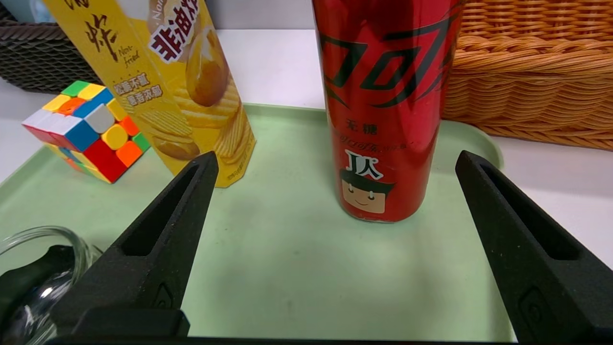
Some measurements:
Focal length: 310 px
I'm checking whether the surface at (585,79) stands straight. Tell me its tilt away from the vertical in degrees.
40
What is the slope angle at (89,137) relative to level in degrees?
88
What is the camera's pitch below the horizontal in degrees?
50
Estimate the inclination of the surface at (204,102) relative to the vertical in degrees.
0
